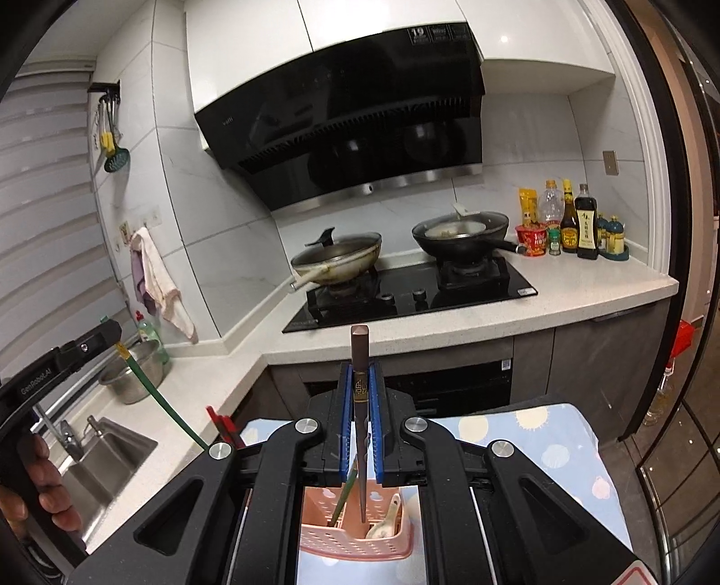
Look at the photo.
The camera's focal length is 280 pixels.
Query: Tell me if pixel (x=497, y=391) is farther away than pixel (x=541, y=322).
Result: yep
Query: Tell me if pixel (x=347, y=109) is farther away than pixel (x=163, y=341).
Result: nope
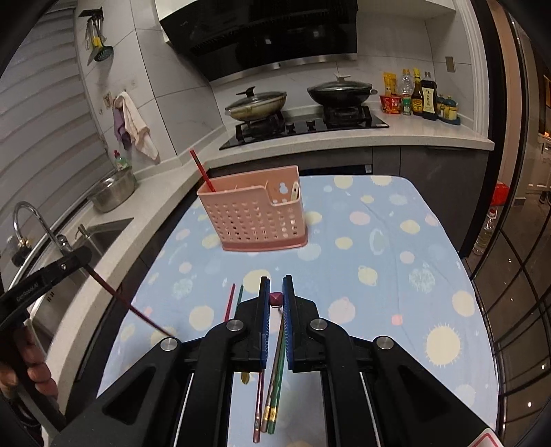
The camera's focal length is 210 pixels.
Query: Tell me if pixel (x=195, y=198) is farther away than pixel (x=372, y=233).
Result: yep
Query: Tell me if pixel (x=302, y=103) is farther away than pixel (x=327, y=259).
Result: yep
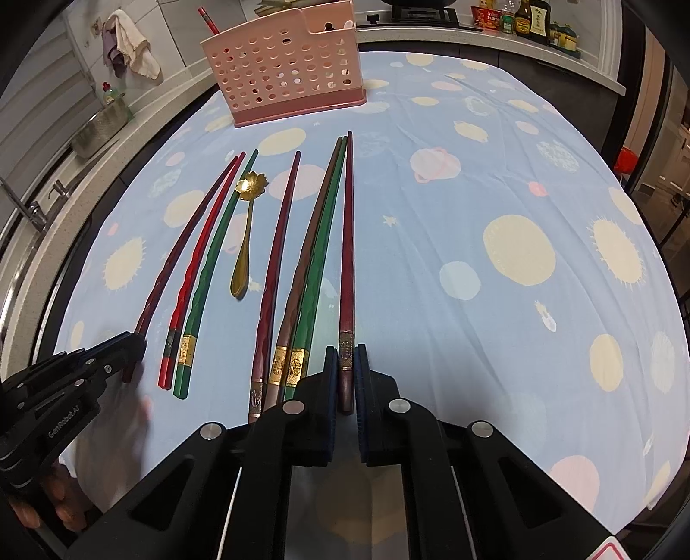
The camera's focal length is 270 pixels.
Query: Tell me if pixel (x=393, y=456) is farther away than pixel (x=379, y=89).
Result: nope
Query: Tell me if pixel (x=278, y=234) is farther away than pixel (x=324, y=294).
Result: yep
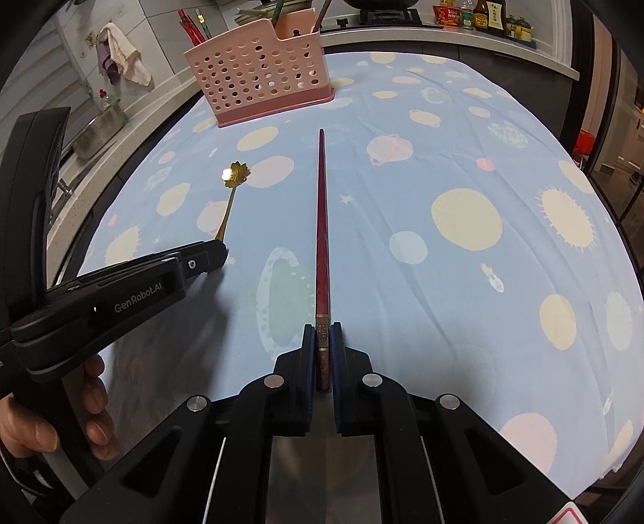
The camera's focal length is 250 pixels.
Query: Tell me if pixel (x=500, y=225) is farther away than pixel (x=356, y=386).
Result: yep
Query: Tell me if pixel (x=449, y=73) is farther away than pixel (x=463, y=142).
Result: yep
